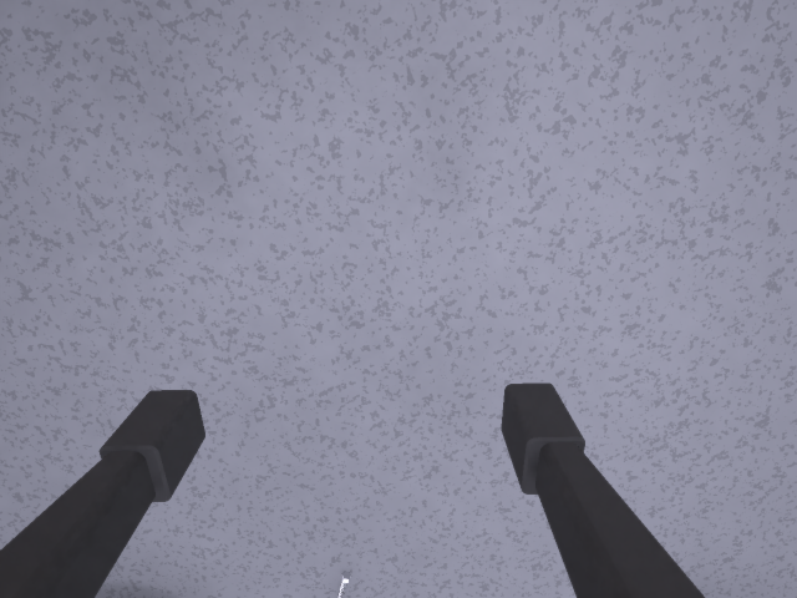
Measured sideways from the fingers, the position of the bolt at x=344, y=583 is 0.017 metres left.
In tool coordinates, the vertical delta from the gripper's pointing axis to the bolt at x=344, y=583 is 0.170 metres down.
Horizontally, point x=756, y=553 is offset from the gripper to the right.
Pointing the fingers straight at point x=310, y=151 calls for a shift of 0.021 metres left and 0.047 metres up.
The depth of the bolt at x=344, y=583 is 0.241 metres.
Along where the gripper points, the separation between its tips and point x=756, y=553 is 0.085 metres.
To be level with point x=34, y=303, the gripper must still advance 0.091 metres.
Aligning the fingers with point x=756, y=553, as seen in the wrist camera, takes a vertical move of 0.155 metres down.
